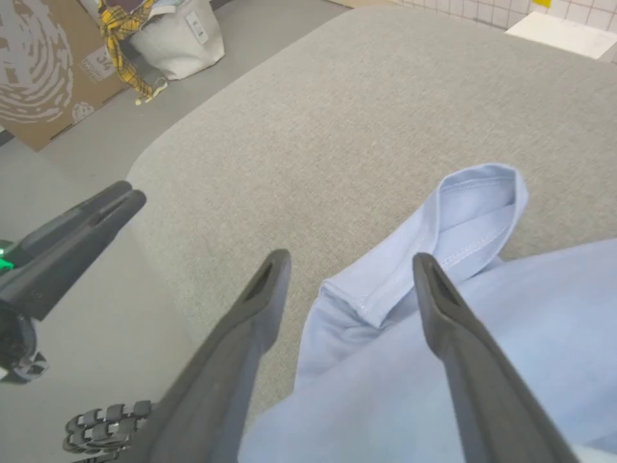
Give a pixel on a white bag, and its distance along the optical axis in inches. x=175, y=35, 48.5 in
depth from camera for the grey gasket Can't see any grey gasket.
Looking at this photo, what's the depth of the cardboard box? Roughly 48.4 in.
